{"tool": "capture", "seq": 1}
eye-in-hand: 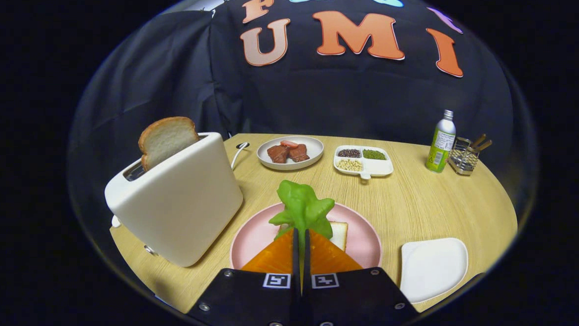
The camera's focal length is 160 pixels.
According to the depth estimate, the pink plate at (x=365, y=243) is 18.4 cm from the camera.
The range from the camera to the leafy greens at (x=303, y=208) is 15.4 cm.
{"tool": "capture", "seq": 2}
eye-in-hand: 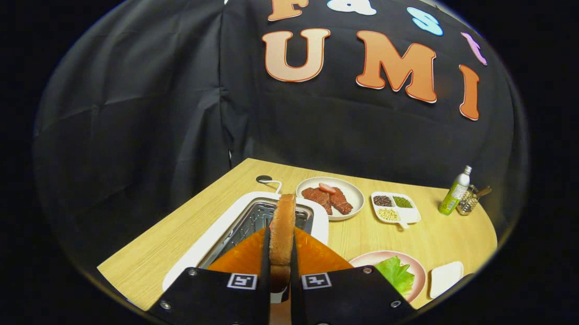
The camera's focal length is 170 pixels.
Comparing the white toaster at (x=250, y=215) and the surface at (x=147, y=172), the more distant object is the surface at (x=147, y=172).
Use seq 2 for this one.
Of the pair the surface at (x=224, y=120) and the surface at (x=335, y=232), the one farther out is the surface at (x=224, y=120).
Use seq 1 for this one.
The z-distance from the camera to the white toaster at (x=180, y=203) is 16.5 cm.
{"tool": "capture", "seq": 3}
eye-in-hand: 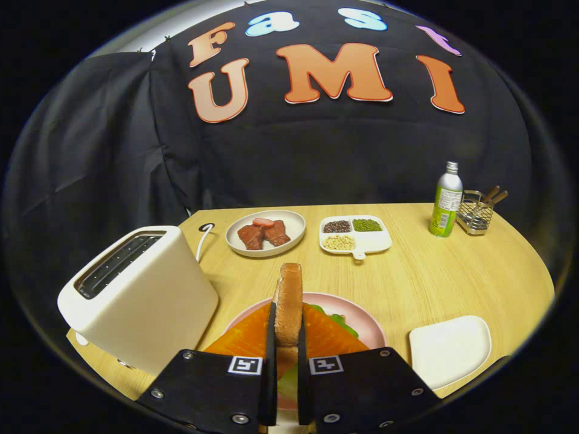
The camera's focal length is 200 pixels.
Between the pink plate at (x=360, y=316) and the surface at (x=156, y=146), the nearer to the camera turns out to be the pink plate at (x=360, y=316).
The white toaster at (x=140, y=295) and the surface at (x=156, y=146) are 94.2 cm apart.
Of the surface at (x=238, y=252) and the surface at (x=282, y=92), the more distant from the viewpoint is the surface at (x=282, y=92).
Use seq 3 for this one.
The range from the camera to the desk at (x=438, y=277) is 27.4 cm.
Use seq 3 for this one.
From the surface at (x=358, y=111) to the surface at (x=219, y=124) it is 57.1 cm.
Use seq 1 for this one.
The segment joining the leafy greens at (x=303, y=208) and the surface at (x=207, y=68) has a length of 107.4 cm.
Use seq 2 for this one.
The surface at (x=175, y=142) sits 64.3 cm from the camera.
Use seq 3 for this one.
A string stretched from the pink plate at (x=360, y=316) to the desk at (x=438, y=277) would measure 19.8 cm.
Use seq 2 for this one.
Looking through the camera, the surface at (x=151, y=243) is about 22.6 cm away.
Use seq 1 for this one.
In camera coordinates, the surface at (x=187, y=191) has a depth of 17.8 cm.
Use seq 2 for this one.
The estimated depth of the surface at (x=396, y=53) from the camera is 46.8 cm.
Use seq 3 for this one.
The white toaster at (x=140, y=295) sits 13.8 cm from the camera.
